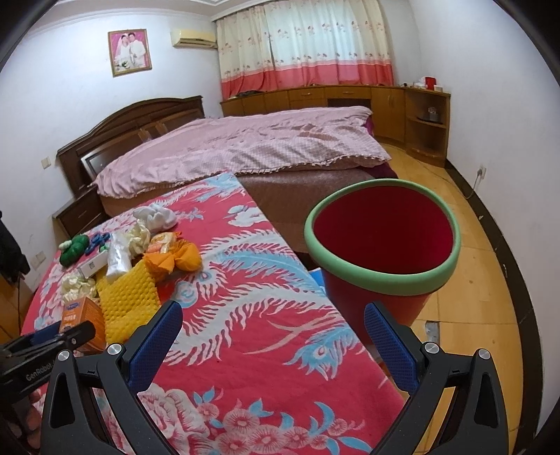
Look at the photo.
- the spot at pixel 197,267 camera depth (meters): 0.228
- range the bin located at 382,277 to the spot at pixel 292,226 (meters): 0.584
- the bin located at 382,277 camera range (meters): 0.204
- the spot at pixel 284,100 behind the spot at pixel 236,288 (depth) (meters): 2.400
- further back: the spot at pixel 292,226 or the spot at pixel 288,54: spot at pixel 288,54
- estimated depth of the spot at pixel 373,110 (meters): 2.211
